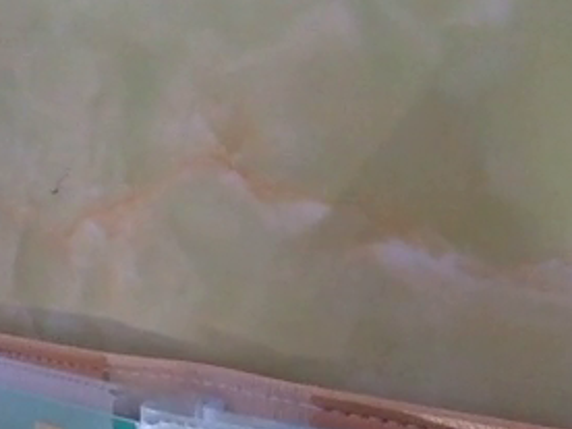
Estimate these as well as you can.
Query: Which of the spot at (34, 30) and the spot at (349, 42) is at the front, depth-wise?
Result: The spot at (349, 42).
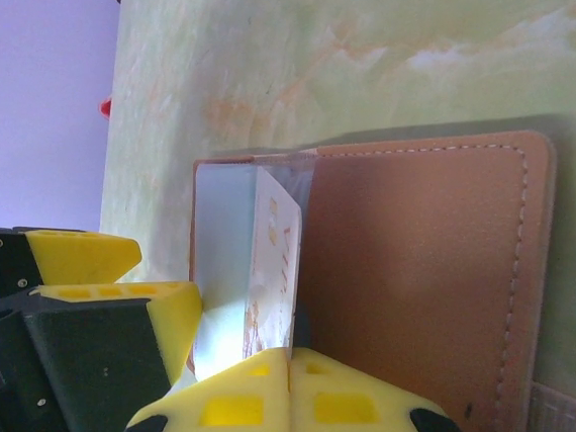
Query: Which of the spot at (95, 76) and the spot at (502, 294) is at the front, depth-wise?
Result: The spot at (502, 294).
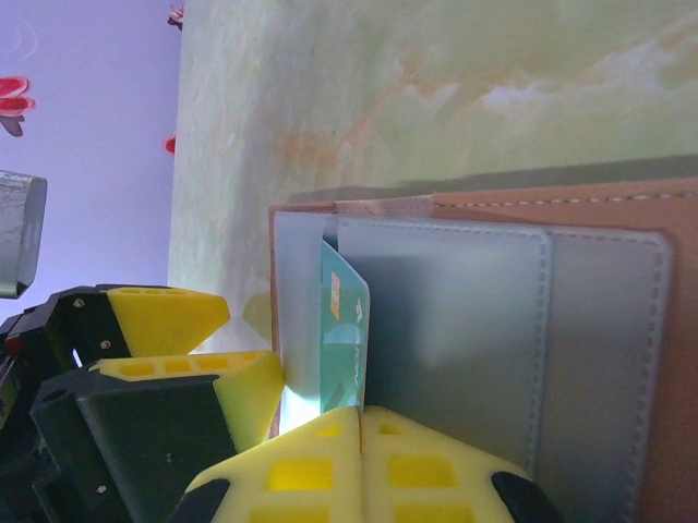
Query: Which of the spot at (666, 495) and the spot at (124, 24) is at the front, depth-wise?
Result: The spot at (666, 495).
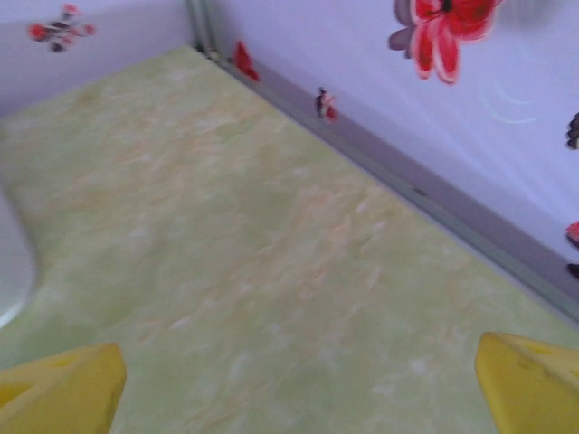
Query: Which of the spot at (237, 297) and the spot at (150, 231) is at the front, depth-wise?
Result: The spot at (237, 297).
